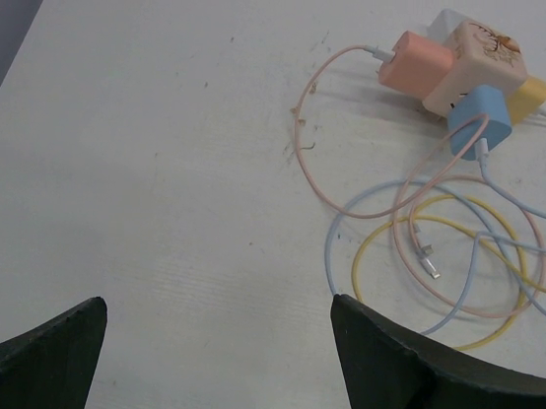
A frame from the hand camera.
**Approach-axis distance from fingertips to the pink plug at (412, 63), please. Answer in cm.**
Approx. 23.0 centimeters.

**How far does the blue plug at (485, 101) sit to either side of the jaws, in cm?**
Right 20.0 centimeters.

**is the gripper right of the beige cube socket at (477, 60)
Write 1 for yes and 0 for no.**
0

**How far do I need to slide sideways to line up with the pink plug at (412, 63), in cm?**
Right 14.9 centimeters.

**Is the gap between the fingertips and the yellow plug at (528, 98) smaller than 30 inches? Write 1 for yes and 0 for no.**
1

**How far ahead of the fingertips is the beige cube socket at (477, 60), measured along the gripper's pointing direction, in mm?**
Approx. 216 millimeters.

